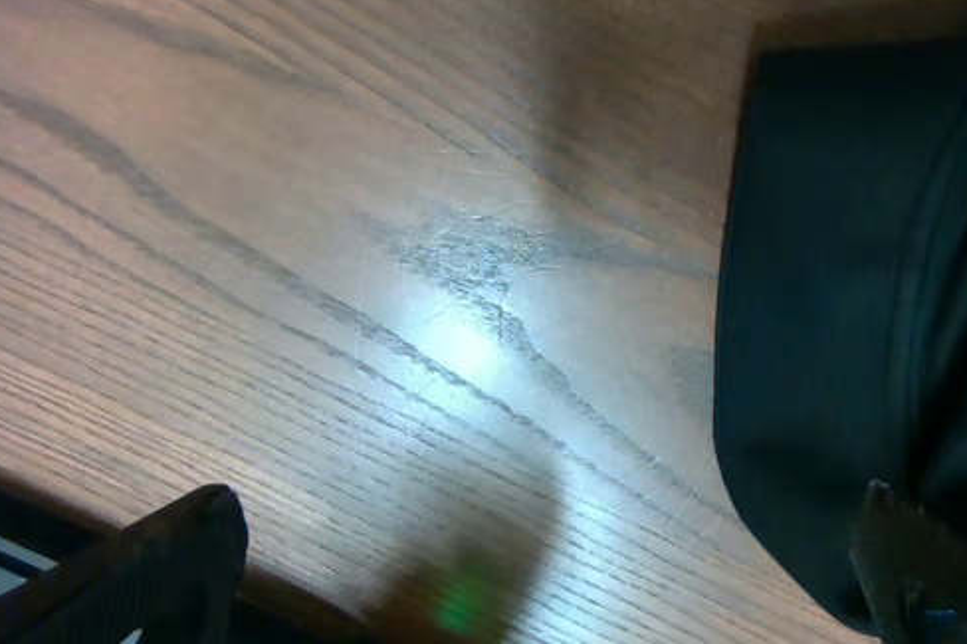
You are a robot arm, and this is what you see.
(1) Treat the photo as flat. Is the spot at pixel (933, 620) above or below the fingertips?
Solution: Below
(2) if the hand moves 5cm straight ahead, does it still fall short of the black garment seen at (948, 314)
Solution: Yes
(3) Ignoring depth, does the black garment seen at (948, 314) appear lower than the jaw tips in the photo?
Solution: No
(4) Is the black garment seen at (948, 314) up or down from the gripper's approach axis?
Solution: Down
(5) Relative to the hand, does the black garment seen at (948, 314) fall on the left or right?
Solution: right
